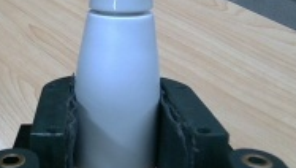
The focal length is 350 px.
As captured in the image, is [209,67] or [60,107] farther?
[209,67]

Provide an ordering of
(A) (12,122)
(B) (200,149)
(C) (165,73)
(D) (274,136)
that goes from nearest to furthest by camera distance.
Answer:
(B) (200,149)
(A) (12,122)
(D) (274,136)
(C) (165,73)

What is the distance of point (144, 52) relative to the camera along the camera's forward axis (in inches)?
3.44

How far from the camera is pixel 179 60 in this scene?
1.105 ft

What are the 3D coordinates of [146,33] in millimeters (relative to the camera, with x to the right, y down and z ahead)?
(-1, -12, 88)

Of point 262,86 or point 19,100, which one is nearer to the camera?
point 19,100

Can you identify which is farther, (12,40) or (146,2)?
(12,40)

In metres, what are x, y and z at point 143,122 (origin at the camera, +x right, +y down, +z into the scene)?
(-0.002, 0.010, 0.090)

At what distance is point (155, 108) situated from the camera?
9.3 cm

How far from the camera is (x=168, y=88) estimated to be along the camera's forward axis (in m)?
0.099

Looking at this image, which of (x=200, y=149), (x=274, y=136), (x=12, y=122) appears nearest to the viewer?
(x=200, y=149)

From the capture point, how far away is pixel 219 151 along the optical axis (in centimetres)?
7.7

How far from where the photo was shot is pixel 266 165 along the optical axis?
0.238 ft

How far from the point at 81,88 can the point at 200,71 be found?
0.251 metres

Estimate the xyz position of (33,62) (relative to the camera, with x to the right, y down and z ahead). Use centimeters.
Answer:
(-10.7, -2.0, 31.1)

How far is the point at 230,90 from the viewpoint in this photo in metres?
0.320

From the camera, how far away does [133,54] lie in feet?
0.282

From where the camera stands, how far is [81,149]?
9.1cm

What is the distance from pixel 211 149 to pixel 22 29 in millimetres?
305

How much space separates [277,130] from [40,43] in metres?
0.224

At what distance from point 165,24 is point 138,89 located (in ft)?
0.950

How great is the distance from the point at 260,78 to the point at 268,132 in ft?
0.194
